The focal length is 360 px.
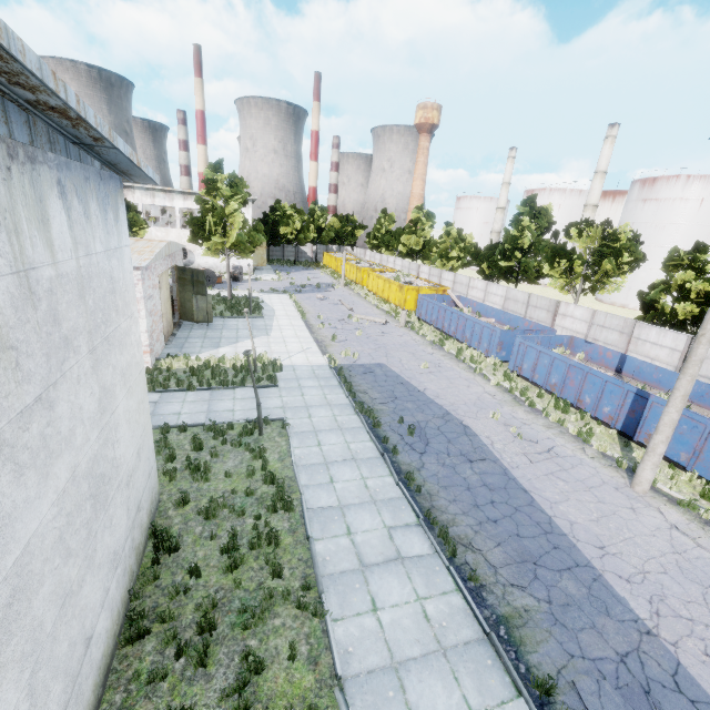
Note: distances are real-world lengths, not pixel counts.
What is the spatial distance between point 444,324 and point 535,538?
2056 centimetres

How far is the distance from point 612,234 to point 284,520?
30780mm

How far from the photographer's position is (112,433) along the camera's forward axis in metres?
6.35

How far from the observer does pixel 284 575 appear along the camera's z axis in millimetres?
7973

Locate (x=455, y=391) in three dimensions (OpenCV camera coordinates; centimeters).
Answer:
(519, 186, 1834)

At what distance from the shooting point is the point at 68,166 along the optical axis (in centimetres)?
490

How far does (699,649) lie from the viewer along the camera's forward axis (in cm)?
724

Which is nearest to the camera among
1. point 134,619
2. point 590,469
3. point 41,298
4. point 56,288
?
point 41,298

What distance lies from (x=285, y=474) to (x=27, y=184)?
9275 millimetres

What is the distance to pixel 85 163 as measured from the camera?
17.9 feet

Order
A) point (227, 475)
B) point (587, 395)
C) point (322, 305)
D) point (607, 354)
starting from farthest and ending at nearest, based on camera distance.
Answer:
point (322, 305)
point (607, 354)
point (587, 395)
point (227, 475)

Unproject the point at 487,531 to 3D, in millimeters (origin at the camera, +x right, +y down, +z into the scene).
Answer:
(3606, 4813, 9656)

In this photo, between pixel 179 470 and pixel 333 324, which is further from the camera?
pixel 333 324

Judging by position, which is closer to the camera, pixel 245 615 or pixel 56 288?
pixel 56 288

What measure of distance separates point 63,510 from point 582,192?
258 feet

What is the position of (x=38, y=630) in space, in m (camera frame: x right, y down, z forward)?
(-3.58, 3.12, 4.01)

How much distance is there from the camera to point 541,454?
44.1 ft

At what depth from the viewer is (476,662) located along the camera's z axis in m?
6.66

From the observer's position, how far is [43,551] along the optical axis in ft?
13.6

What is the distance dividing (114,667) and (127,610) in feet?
3.15

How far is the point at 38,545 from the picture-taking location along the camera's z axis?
4.04 m

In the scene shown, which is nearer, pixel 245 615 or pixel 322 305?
pixel 245 615

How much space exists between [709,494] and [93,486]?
1703 cm
